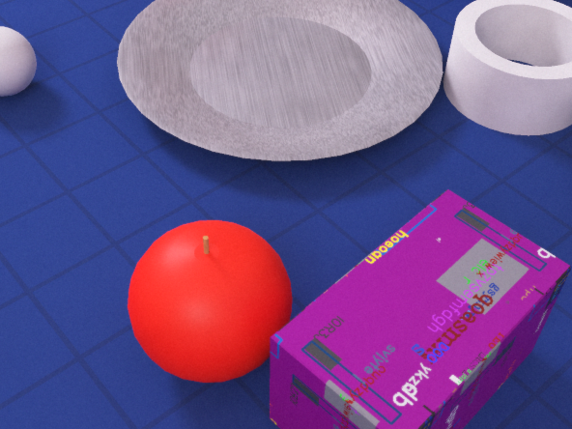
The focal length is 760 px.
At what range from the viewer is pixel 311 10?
24.17 inches

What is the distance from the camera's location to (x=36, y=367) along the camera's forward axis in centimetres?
39.2

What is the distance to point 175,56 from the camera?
1.857 ft

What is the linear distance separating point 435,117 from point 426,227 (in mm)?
191

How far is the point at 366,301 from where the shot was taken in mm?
334

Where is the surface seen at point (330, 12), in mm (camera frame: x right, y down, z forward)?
(36, -163, 611)

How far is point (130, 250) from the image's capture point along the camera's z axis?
44.7 cm

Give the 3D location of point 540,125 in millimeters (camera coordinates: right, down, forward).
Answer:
(175, -61, 519)

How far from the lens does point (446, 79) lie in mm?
551

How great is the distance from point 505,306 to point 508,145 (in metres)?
0.212

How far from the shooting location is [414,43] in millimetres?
571

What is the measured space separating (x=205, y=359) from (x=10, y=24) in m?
0.382

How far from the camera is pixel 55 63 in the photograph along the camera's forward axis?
1.870 feet

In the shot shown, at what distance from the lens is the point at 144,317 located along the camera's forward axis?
349 millimetres

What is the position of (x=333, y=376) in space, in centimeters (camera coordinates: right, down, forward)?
(2.0, 6.6, 30.8)
